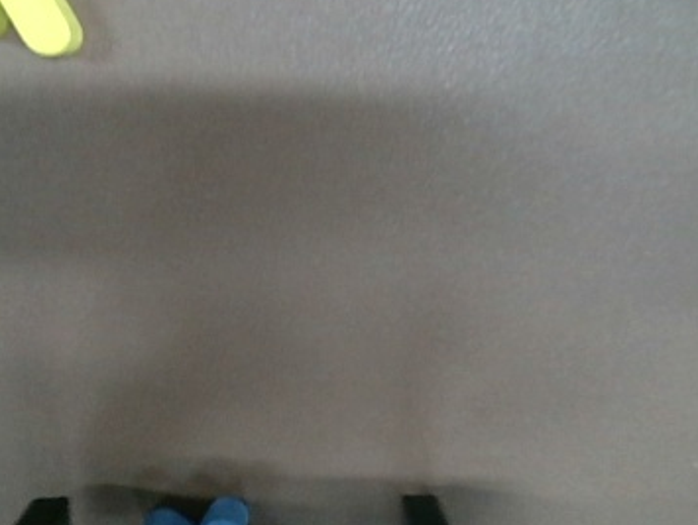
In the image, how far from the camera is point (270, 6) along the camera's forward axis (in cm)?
13.1

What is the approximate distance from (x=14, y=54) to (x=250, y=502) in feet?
0.32

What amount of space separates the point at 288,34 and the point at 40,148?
0.05 m

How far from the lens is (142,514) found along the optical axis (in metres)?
0.15

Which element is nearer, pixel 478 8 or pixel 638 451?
pixel 478 8

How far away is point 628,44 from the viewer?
0.443 ft

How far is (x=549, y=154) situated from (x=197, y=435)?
8.5 cm

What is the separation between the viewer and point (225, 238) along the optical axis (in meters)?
0.14

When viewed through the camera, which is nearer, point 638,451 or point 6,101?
point 6,101

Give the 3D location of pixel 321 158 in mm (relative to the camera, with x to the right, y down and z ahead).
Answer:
(-5, -19, 137)

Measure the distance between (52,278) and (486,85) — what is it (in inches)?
3.44

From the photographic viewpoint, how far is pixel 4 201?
13.7 cm

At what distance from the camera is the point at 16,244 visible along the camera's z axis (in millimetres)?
139

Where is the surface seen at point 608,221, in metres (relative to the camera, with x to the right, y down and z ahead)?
(0.047, -0.008, 0.142)

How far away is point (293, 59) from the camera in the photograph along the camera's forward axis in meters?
0.13

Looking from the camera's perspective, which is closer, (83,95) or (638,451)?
(83,95)

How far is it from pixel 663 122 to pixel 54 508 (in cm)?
13.5

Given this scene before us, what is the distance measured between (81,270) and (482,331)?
0.251ft

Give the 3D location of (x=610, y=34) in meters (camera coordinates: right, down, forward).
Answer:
(0.045, -0.039, 0.134)

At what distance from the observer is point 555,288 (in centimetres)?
14.5

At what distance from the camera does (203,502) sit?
15.3 centimetres
